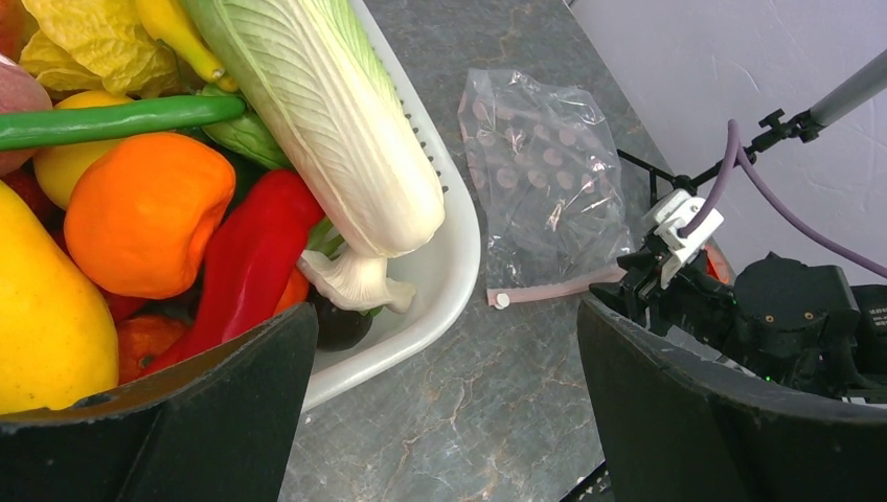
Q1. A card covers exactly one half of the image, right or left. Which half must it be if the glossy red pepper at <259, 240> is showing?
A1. Right.

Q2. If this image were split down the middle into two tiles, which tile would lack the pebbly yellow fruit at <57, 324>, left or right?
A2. Right.

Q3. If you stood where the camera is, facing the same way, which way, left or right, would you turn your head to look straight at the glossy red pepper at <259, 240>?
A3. Left.

